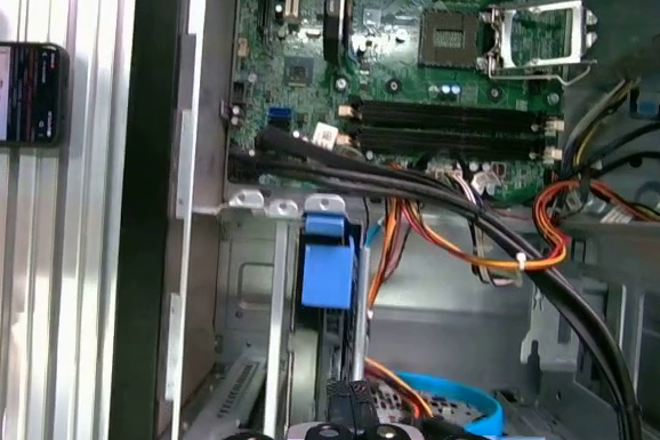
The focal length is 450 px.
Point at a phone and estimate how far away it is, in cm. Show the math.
Position in the image: (8, 94)
Opposite edges: (13, 42), (13, 143)
Span in pixels = 143 − 42 = 101 px
Physical span ≈ 7.7 cm
Depth = focal length × physical span ÷ span in pixels = 450 × 7.7 ÷ 101 = 34.3 cm
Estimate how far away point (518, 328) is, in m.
0.353
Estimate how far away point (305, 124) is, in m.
0.336
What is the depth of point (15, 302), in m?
0.359
